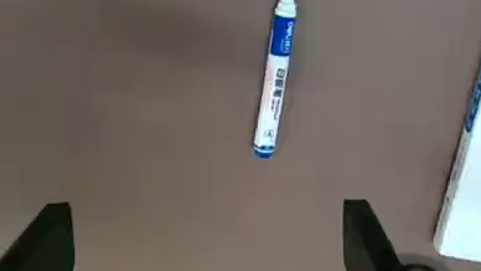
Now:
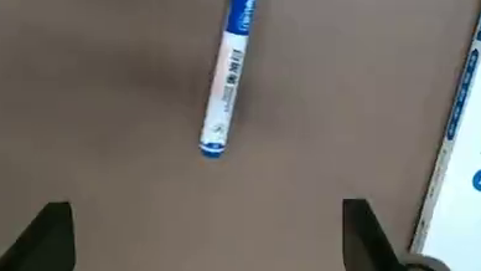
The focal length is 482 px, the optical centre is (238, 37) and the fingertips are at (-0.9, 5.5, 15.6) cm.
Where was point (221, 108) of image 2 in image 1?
[270, 117]
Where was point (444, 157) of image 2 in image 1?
[464, 145]
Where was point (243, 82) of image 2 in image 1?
[288, 94]
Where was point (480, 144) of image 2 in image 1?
out of view
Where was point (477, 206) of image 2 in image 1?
out of view
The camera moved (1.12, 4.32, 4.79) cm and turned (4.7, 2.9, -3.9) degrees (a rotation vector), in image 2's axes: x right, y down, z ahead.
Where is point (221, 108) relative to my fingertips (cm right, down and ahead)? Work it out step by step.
Same point in image 1: (270, 117)
Lens distortion: small
Corrected for the turn = (270, 117) rotated by (-4.7, -2.9, 3.9) degrees = (239, 159)
Shift in y = 159 - 108 = 51 px
Pixels from centre = 159 - 37 = 122 px
Depth = (focal length * move down - pixels from centre * move ahead) / shift = (482 * 4.32 - 122 * 4.79) / 51 = (2082.24 - 584.38) / 51 = 1497.86 / 51 = 29.4 cm
Right of the camera = (x - centre x) * depth / focal length = (221 - 238) * 29.4 / 482 = -1.0 cm
Down from the camera = (y - centre y) * depth / focal length = (108 - 37) * 29.4 / 482 = 4.3 cm
From the fingertips = (right, down, depth) - fingertips = (-1.0, 4.3, 29.4) - (-0.9, 5.5, 15.6) = (-0.1, -1.2, 13.8) cm
Between the fingers? no
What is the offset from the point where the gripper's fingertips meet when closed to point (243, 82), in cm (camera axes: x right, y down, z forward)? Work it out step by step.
Same point in image 1: (288, 94)
Lens distortion: small
Corrected for the turn = (288, 94) rotated by (-4.7, -2.9, 3.9) degrees = (259, 137)
Shift in y = 137 - 82 = 55 px
Pixels from centre = 137 - 37 = 100 px
Depth = (focal length * move down - pixels from centre * move ahead) / shift = (482 * 4.32 - 100 * 4.79) / 55 = (2082.24 - 479) / 55 = 1603.24 / 55 = 29.1 cm
Right of the camera = (x - centre x) * depth / focal length = (243 - 238) * 29.1 / 482 = 0.3 cm
Down from the camera = (y - centre y) * depth / focal length = (82 - 37) * 29.1 / 482 = 2.7 cm
From the fingertips = (right, down, depth) - fingertips = (0.3, 2.7, 29.1) - (-0.9, 5.5, 15.6) = (1.2, -2.8, 13.5) cm
Between the fingers? no
